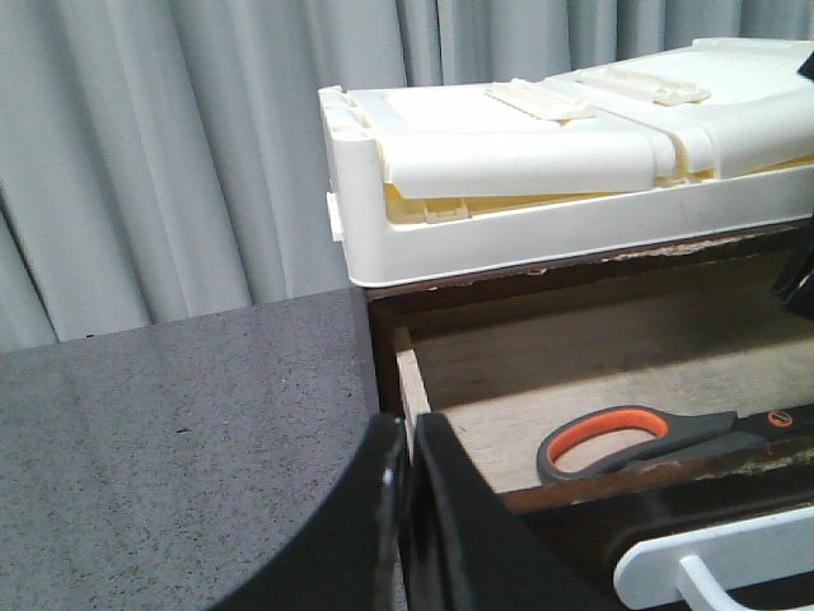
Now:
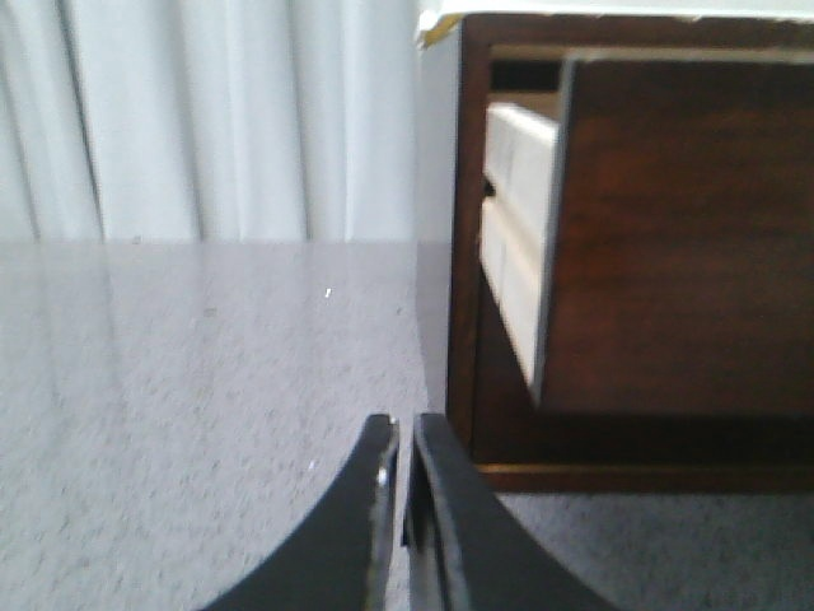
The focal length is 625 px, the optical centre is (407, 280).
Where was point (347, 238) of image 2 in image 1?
[290, 296]
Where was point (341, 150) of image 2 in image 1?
[271, 219]
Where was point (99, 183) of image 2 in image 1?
[43, 291]
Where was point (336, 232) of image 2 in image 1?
[279, 291]
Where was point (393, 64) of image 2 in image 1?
[307, 137]
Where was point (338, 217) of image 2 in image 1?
[279, 277]
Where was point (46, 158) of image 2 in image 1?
out of view
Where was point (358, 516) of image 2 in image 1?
on the gripper
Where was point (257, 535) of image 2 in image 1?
out of view
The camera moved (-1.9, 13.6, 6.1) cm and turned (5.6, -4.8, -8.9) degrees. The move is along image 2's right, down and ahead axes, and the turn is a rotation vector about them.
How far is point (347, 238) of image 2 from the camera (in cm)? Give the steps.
In image 1: (290, 296)
Lens distortion: small
Corrected for the turn = (290, 296) rotated by (-5.6, 4.8, 8.9) degrees = (337, 342)
Disparity in y = 342 - 238 = 104 px
Pixels from centre = 342 - 280 = 62 px
Depth = (focal length * move down - pixels from centre * move ahead) / disparity = (625 * 13.6 - 62 * 6.1) / 104 = (8500 - 378.2) / 104 = 8121.8 / 104 = 78.1 cm
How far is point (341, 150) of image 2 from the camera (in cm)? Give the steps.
In image 1: (271, 219)
Lens distortion: small
Corrected for the turn = (271, 219) rotated by (-5.6, 4.8, 8.9) degrees = (332, 265)
Disparity in y = 265 - 150 = 115 px
Pixels from centre = 265 - 280 = -15 px
Depth = (focal length * move down - pixels from centre * move ahead) / disparity = (625 * 13.6 - (-15) * 6.1) / 115 = (8500 - (-91.5)) / 115 = 8591.5 / 115 = 74.7 cm
